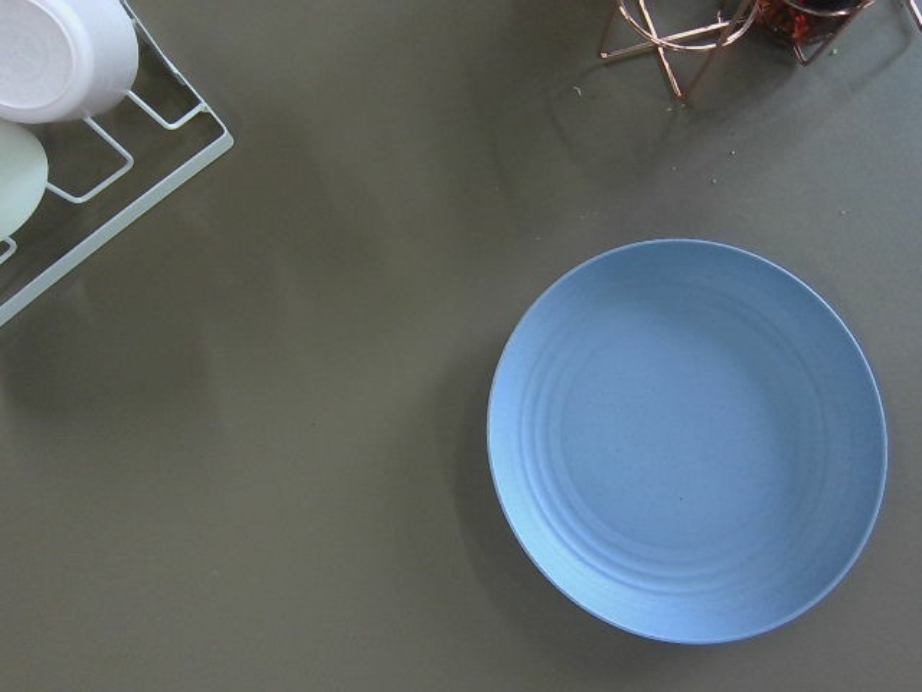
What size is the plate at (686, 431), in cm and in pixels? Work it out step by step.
True size ≈ 22.4 cm
Opposite edges: (687, 240), (687, 642)
Size in the image = 642 - 240 = 402 px
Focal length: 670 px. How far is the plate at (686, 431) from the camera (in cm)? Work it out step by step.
Distance = focal length * true size / size in the image = 670 * 22.4 / 402 = 37.3 cm
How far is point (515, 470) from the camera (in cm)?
38.1
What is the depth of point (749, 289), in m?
0.400
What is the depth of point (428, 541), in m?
0.390
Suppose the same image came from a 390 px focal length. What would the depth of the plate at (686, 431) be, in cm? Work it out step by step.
Distance = focal length * true size / size in the image = 390 * 22.4 / 402 = 21.7 cm
